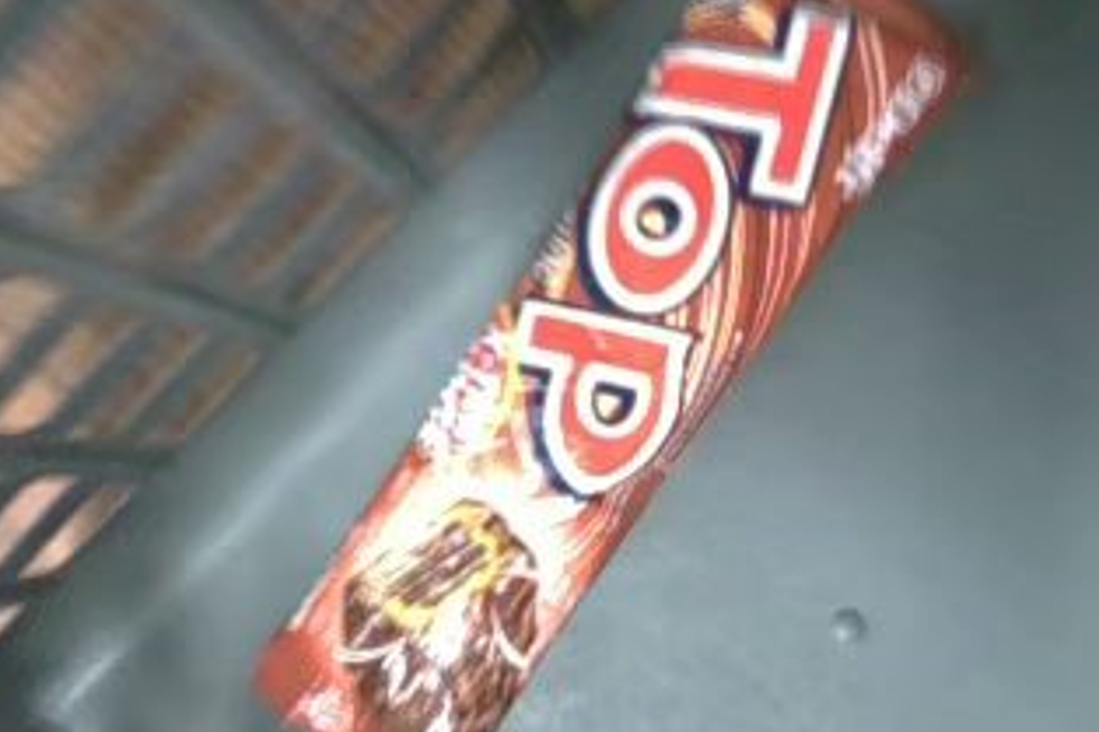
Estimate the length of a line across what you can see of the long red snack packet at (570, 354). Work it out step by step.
Physical size ≈ 4.1 cm
Opposite edges: (504, 309), (688, 436)
Apparent size = √((688 - 504)² + (436 - 309)²) = 224 px
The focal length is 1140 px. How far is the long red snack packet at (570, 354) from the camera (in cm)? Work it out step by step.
Depth = focal length × physical size / apparent size = 1140 × 4.1 / 224 = 20.9 cm
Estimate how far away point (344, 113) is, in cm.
16.6
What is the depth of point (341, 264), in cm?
20.9
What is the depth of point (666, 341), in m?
0.20
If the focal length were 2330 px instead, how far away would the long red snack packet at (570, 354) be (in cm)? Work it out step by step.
Depth = focal length × physical size / apparent size = 2330 × 4.1 / 224 = 42.6 cm
